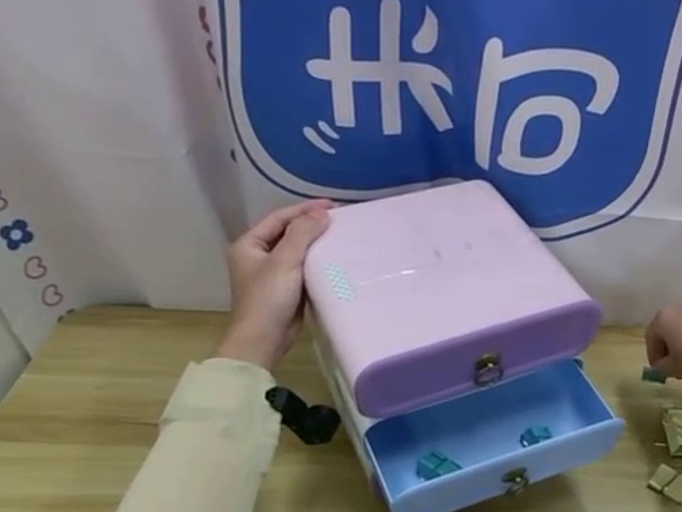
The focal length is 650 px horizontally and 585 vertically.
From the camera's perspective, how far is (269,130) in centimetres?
62.9

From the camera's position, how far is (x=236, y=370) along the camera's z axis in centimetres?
47.7

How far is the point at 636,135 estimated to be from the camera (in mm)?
576

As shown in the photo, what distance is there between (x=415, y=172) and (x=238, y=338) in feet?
0.874

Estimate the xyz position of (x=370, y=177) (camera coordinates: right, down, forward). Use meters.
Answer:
(0.029, -0.083, 0.658)

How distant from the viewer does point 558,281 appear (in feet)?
1.612

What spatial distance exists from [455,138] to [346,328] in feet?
0.866

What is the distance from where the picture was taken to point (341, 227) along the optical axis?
55.7cm

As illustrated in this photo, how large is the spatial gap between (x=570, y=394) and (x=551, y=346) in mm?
112

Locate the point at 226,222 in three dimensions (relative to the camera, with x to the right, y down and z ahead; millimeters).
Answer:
(-115, -36, 740)

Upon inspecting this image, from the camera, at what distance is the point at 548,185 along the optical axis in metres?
0.609

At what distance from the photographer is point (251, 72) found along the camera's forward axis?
595 mm

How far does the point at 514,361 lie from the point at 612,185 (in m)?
0.248

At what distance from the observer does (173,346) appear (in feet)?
2.561

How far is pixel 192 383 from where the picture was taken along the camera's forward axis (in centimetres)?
46.9

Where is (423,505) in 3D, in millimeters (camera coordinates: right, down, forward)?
(56, 201, 452)

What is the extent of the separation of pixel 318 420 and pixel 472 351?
0.434ft

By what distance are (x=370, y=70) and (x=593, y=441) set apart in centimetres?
38.6
